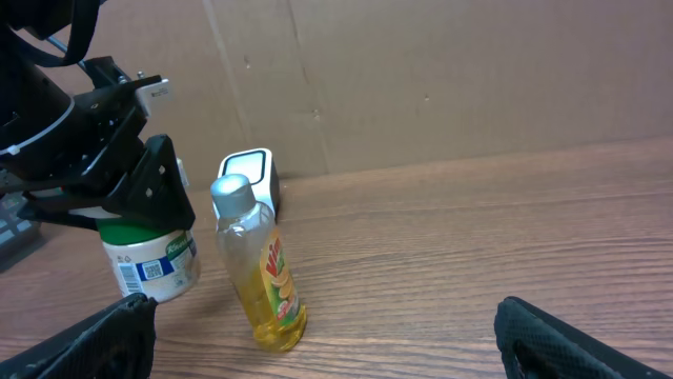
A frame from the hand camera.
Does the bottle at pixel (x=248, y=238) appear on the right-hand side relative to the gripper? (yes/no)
no

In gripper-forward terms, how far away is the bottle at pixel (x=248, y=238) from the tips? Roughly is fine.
around 0.15 metres

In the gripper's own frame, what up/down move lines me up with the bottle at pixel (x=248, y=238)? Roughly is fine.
down 0.07 metres

